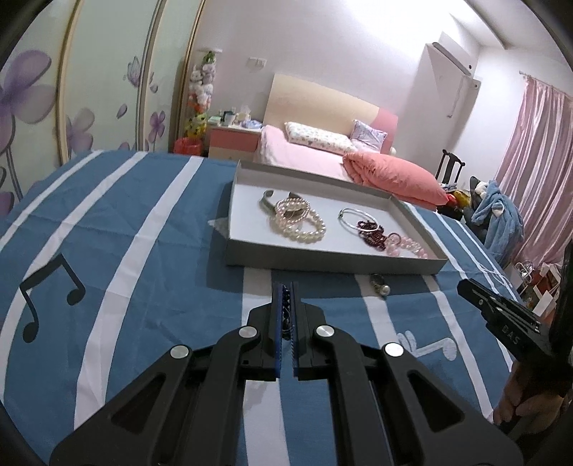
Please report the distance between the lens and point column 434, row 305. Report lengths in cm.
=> around 24.0 centimetres
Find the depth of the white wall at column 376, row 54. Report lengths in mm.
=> around 1638 millimetres
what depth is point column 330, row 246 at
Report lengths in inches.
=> around 11.1 inches
